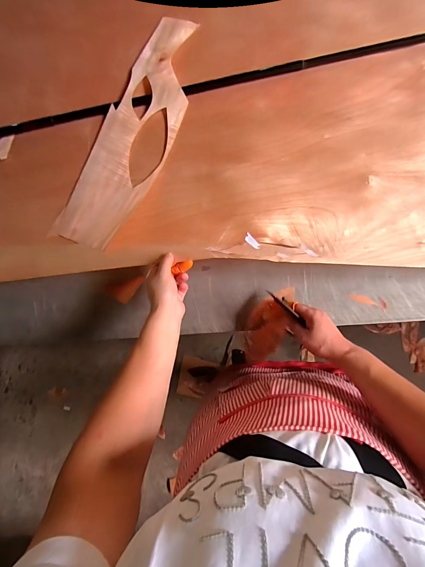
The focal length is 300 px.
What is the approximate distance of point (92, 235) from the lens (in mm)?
612

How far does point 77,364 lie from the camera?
4.525ft

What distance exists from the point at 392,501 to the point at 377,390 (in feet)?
0.673

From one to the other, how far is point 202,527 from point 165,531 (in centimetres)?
2.8

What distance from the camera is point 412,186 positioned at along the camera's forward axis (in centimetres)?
54.7

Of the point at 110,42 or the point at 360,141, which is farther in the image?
the point at 110,42

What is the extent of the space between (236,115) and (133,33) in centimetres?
30.0

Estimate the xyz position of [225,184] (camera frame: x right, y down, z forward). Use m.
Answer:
(0.026, -0.197, 0.597)

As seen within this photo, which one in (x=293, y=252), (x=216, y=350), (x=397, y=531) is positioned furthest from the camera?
(x=216, y=350)

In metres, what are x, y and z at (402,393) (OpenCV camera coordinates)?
(0.230, 0.134, 0.362)

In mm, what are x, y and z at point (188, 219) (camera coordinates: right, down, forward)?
(-47, -126, 593)

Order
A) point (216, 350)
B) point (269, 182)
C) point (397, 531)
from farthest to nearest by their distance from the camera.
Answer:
point (216, 350), point (269, 182), point (397, 531)

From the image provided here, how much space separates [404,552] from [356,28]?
792mm

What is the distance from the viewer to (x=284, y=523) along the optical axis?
18.9 centimetres

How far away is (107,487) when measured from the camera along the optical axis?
0.295m

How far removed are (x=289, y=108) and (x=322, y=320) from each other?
1.392 ft

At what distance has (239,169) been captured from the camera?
0.596 metres

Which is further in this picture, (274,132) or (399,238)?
(274,132)

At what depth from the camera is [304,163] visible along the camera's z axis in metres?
0.583

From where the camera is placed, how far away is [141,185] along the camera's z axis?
611mm

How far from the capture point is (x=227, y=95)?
60.5cm

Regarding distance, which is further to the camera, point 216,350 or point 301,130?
point 216,350

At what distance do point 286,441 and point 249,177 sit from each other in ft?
1.532
